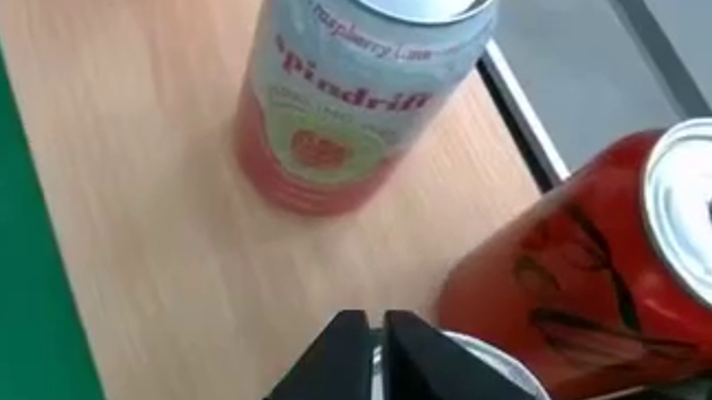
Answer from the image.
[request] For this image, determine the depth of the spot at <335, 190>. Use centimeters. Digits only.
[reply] 25.3
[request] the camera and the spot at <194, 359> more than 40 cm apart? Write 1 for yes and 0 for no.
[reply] 0
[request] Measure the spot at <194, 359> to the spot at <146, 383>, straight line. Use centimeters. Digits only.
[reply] 1.8
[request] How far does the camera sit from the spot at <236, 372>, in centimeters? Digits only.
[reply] 25.1
